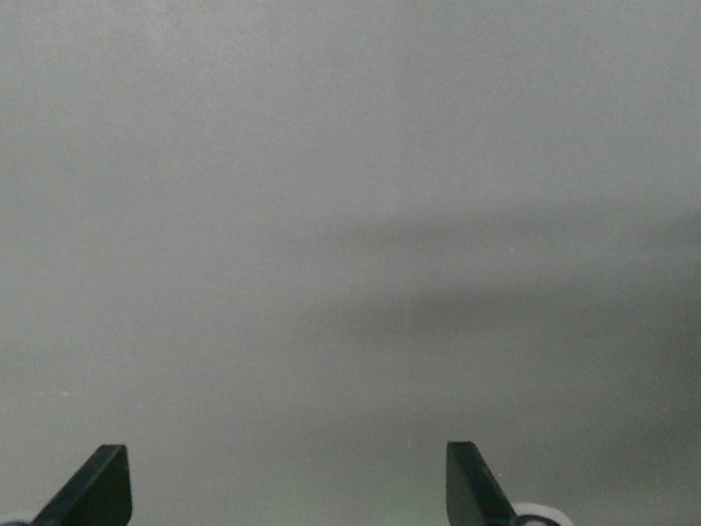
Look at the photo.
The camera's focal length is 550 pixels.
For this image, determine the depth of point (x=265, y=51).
around 491 millimeters
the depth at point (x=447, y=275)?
around 562 millimeters
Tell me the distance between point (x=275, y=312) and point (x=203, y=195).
around 139 millimeters
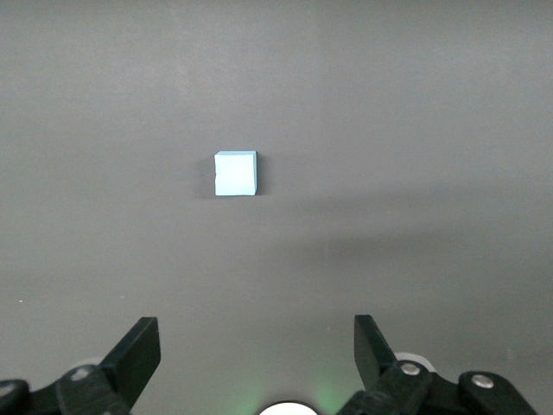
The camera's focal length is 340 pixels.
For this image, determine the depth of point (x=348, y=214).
around 577 millimeters
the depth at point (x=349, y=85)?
around 523 millimeters
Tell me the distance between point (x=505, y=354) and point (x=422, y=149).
around 452 millimeters
